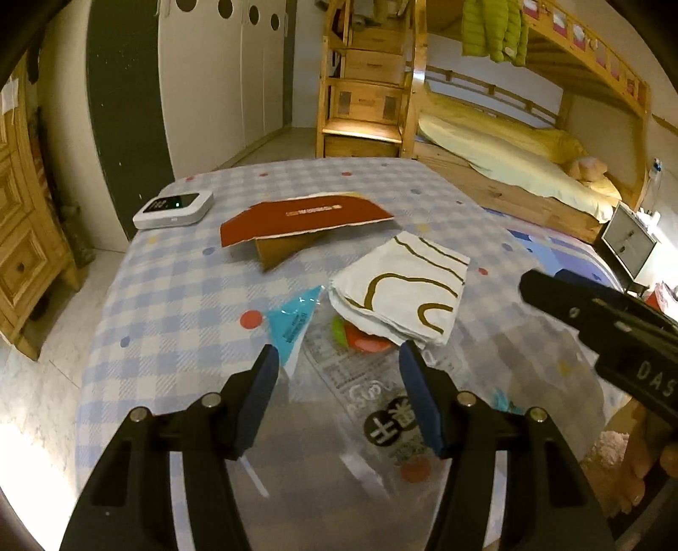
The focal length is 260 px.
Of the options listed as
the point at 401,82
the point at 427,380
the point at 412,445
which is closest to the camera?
the point at 427,380

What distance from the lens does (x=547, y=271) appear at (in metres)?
0.22

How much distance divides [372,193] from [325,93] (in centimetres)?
107.8

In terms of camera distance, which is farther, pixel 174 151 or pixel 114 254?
pixel 174 151

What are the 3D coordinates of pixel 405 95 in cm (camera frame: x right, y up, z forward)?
(38.6, 109.9, 116.3)

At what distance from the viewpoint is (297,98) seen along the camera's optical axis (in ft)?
6.82

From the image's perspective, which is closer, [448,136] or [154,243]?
[154,243]

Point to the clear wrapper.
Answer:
[373, 407]

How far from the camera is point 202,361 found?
13.4 cm

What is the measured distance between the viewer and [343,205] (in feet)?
0.77

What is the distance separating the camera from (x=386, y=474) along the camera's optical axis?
9.8cm

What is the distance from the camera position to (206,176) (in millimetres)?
330

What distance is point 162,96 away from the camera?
0.68 m

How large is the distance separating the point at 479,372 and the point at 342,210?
17.3 centimetres

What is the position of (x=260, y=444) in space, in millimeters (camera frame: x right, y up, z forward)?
(-37, -76, 105)

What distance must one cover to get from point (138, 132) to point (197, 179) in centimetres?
78.9

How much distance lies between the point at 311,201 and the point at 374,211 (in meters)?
0.06

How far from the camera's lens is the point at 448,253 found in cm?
19.7
